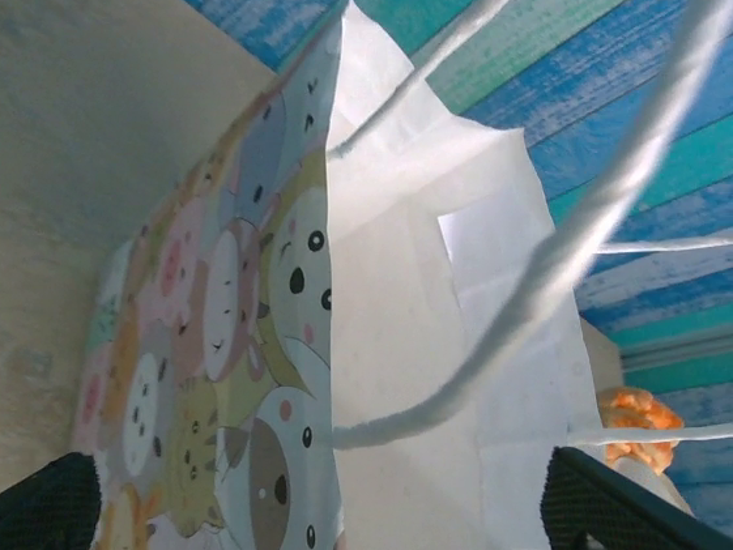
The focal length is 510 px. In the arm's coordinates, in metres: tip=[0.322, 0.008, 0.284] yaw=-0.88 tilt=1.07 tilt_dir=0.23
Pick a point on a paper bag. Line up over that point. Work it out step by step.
Paper bag: at (205, 413)
Spot straight below the gripper: (22, 516)
Gap right in the picture ≈ 0.010 m
Gap up in the picture ≈ 0.025 m
Picture right, in the arm's axes = (cos(yaw), sin(yaw)) = (cos(-0.88), sin(-0.88)) = (0.637, -0.771)
Picture up, in the arm's axes = (-sin(yaw), cos(yaw)) = (0.771, 0.637)
Move = gap right × picture right + gap up × picture up = 0.010 × (0.637, -0.771) + 0.025 × (0.771, 0.637) = (0.026, 0.008) m
Goal = tip + move = (0.322, 0.008) + (0.026, 0.008) = (0.348, 0.016) m
Length of the move = √(0.026² + 0.008²) = 0.027 m
Already lined up (within 0.02 m)? 0.027 ≥ 0.02, so no
